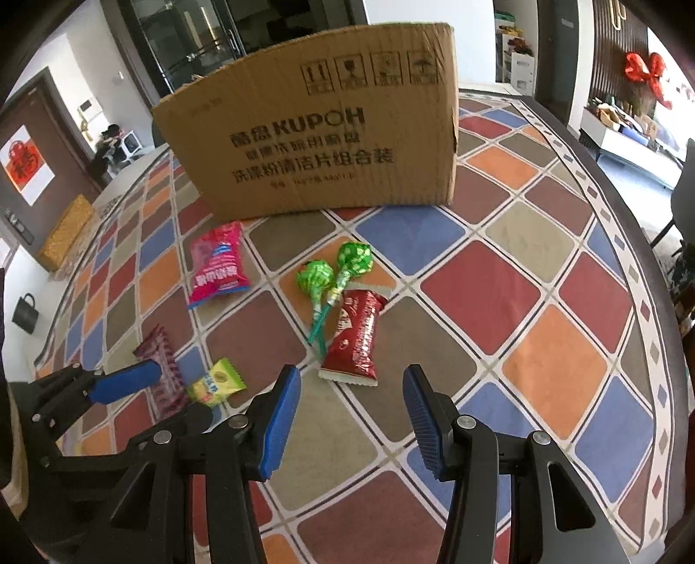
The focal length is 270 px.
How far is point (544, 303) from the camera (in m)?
0.149
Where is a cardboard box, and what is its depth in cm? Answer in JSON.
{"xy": [348, 116], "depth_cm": 14.4}
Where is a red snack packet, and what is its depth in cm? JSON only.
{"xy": [348, 363], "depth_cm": 14.0}
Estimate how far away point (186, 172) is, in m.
0.188
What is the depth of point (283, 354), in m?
0.168
